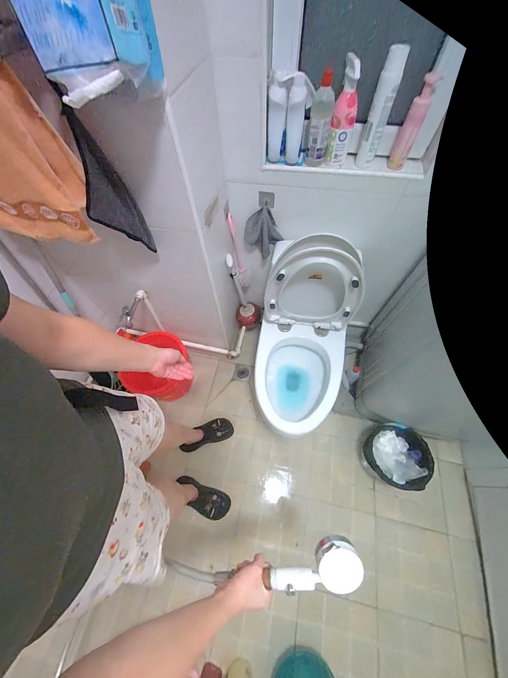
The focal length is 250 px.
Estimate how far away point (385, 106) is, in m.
0.689
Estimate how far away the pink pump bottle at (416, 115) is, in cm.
71.9
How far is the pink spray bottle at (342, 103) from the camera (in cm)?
73.0
